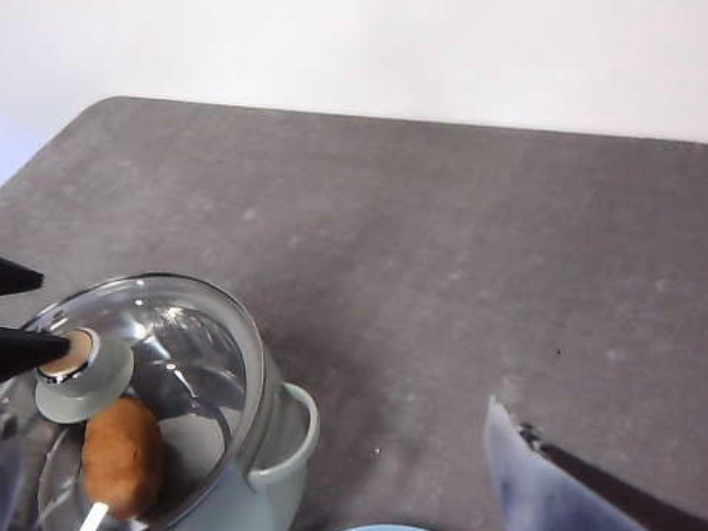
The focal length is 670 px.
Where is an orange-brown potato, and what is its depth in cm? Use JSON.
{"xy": [121, 441], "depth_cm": 47.7}
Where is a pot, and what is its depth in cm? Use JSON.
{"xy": [240, 429], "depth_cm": 42.6}
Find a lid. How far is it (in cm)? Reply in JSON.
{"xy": [194, 342], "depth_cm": 54.3}
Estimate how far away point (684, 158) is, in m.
0.65
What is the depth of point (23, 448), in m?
0.12
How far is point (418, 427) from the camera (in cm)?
54.1
